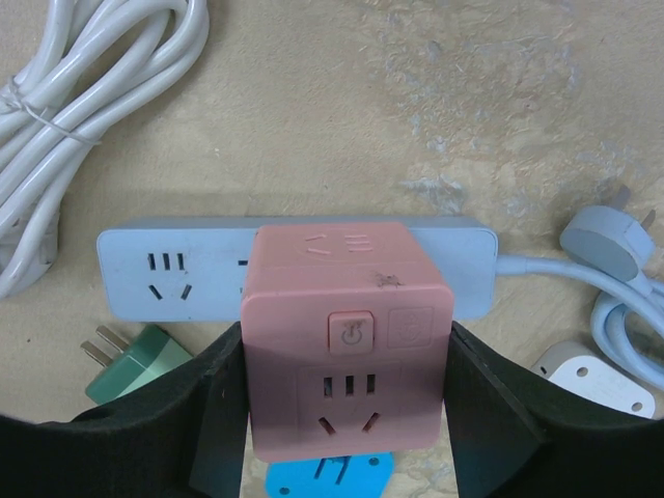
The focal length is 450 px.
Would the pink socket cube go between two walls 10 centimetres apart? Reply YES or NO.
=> YES
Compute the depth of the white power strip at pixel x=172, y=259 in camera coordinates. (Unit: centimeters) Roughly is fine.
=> 19 centimetres
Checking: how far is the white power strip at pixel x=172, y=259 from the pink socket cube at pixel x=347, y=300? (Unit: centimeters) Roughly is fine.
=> 11 centimetres
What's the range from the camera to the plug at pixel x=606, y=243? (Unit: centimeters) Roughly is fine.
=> 19 centimetres
